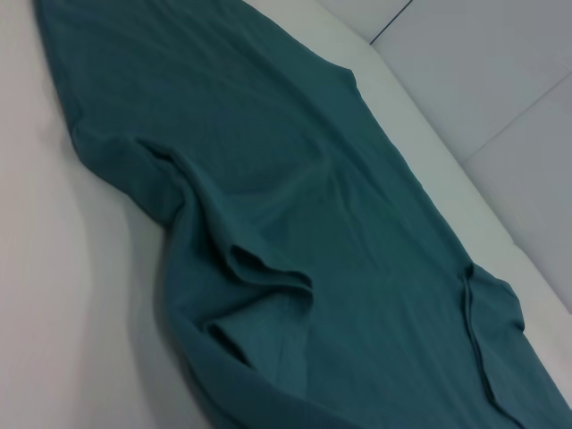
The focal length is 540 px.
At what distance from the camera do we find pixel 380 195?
1.898 feet

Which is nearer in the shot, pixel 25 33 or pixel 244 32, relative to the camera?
pixel 25 33

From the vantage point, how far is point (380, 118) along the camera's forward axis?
0.842 m

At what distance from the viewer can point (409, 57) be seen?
1.209m

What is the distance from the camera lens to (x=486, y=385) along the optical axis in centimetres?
45.1

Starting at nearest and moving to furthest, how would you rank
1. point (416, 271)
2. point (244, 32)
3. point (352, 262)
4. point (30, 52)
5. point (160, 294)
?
point (160, 294) < point (30, 52) < point (352, 262) < point (416, 271) < point (244, 32)

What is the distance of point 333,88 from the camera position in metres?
0.750

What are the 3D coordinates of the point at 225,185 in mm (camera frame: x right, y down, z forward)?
(-37, -22, 369)

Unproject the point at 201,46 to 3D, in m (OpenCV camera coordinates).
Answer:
(-0.072, -0.158, 0.505)

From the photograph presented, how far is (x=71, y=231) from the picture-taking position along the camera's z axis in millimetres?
247

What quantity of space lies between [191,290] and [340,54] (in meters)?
0.777

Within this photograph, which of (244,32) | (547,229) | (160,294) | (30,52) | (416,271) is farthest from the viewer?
(547,229)

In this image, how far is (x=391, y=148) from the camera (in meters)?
0.744

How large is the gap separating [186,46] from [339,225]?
0.676 feet

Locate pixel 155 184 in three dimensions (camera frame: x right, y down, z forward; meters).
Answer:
(-0.064, -0.017, 0.280)

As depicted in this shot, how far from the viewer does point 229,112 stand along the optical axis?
1.488 feet

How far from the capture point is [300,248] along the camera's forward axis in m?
0.384

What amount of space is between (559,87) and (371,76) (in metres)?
0.332

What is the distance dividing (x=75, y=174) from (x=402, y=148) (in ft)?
2.019

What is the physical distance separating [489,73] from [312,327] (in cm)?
91.7

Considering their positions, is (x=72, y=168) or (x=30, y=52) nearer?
(x=72, y=168)

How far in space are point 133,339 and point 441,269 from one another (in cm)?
39.4

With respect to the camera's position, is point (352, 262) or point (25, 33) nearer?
point (25, 33)
